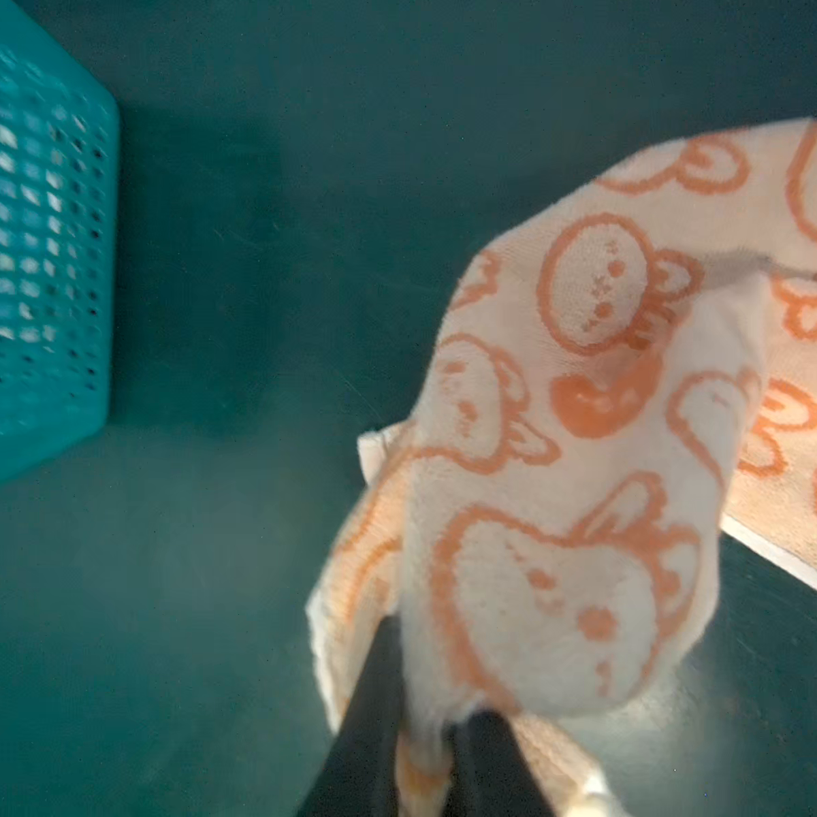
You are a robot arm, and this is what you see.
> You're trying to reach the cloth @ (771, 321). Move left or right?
right
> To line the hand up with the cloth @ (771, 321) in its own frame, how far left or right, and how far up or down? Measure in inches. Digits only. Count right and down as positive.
5.2, -1.3
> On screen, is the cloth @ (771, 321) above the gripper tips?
yes
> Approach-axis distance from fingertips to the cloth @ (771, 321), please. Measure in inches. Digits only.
3.8
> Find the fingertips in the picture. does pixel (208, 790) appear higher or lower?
lower
